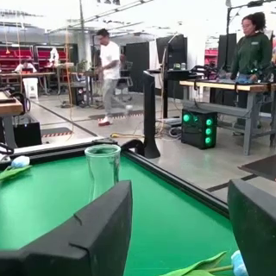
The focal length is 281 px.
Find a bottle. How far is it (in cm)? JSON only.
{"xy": [103, 167], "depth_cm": 34.6}
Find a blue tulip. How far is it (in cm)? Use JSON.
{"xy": [235, 267], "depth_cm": 32.2}
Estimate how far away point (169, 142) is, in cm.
397.3
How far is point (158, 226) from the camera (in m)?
0.440
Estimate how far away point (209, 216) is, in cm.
46.6
